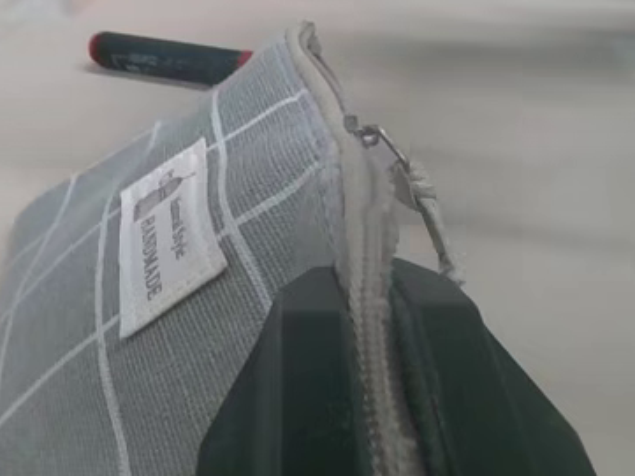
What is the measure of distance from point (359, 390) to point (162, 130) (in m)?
0.132

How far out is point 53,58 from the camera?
370mm

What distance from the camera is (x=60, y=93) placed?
13.03 inches

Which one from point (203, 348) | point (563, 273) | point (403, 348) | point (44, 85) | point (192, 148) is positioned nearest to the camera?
point (403, 348)

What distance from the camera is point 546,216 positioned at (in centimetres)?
22.8

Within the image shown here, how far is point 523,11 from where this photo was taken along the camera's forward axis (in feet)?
1.277

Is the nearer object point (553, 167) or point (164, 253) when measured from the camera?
point (164, 253)

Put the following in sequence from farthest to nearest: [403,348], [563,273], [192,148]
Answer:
1. [563,273]
2. [192,148]
3. [403,348]

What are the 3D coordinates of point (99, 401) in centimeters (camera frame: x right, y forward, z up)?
(-4.0, 12.7, -3.0)

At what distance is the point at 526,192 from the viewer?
24.0 cm

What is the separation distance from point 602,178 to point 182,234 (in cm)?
16.7

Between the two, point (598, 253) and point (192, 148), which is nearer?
point (192, 148)

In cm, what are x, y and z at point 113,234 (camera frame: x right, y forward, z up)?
(-4.7, 15.9, 0.1)

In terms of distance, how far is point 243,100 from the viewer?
160 mm

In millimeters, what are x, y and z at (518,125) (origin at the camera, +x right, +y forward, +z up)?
(79, 279, 45)

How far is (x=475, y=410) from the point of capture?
2.53 inches

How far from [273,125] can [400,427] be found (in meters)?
0.090

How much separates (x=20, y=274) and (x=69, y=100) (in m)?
0.147

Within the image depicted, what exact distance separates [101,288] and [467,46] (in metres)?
0.258

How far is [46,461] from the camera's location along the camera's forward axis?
129mm

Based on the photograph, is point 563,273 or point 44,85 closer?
point 563,273

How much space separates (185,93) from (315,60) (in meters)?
0.182

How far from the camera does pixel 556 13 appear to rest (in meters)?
0.387
